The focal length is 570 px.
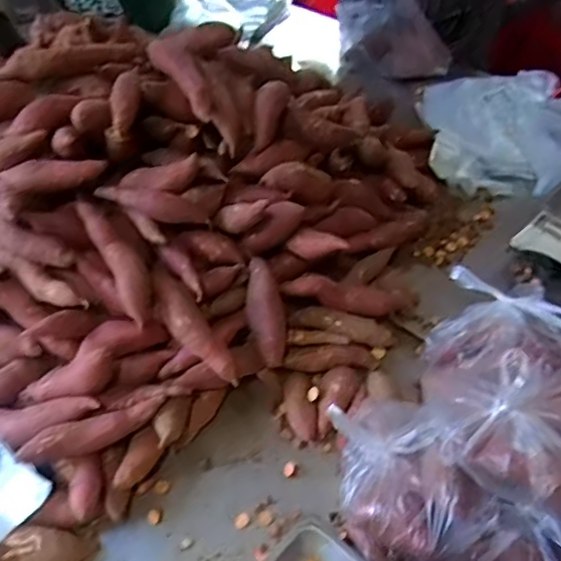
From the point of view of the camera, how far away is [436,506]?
0.535 m

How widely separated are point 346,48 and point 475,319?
2.389 feet

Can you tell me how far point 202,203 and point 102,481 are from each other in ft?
1.148

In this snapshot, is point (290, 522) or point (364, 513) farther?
point (290, 522)

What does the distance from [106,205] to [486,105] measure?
2.336ft

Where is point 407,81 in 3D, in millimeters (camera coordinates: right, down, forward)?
(246, -383, 1132)

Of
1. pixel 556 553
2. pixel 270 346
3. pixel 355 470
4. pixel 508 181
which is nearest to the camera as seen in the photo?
pixel 556 553

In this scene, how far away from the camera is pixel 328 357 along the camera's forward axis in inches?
28.51

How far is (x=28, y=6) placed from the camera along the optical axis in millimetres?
1245

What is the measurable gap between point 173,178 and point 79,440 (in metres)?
0.327

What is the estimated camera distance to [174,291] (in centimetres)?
67.3

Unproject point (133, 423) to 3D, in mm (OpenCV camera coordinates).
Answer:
(-166, 161, 627)

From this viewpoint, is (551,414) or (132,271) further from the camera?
(132,271)

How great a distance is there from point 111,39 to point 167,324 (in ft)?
1.448

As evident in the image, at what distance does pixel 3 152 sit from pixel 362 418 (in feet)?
1.767

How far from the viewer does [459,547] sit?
53.0 cm

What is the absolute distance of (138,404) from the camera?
637mm

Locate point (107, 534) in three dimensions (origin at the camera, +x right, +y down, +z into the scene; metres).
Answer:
(-0.198, 0.289, 0.628)

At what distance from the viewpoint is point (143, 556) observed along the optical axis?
608mm

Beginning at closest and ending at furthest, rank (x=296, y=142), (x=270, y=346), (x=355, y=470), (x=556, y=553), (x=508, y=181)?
(x=556, y=553) < (x=355, y=470) < (x=270, y=346) < (x=296, y=142) < (x=508, y=181)

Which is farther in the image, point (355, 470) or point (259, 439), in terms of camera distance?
point (259, 439)

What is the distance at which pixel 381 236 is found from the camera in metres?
0.812

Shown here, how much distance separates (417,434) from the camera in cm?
58.6
